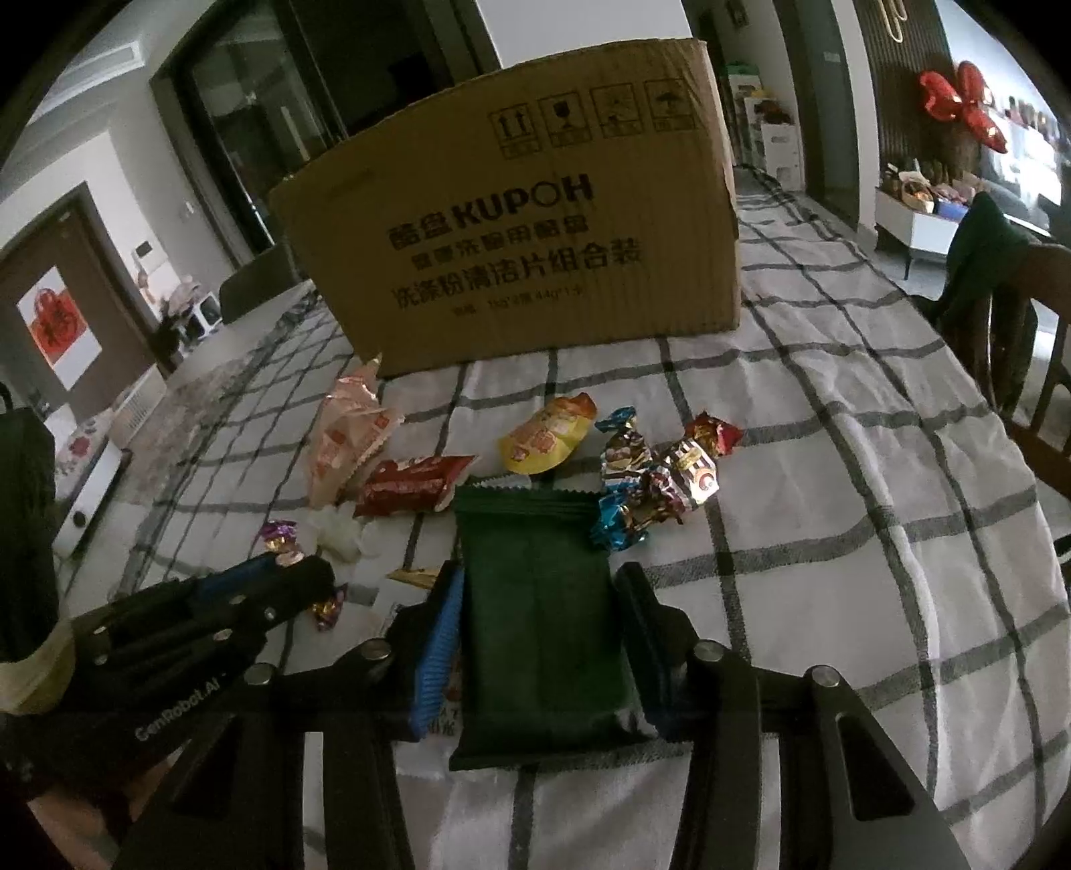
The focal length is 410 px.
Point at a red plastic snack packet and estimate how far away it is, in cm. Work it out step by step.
Pixel: (399, 484)
Endpoints: (412, 459), (416, 512)
Span in the image = √((416 - 412)² + (512 - 459)²) = 53 px
Actual span ≈ 2.2 cm
Distance = focal length · actual span / span in the image = 410 · 2.2 / 53 = 17.0 cm
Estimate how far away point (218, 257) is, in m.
1.413
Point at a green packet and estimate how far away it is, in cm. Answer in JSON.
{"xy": [548, 680], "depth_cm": 9.5}
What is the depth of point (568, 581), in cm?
11.5
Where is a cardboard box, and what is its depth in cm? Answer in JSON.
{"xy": [552, 201], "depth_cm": 15.3}
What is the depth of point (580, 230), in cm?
16.3
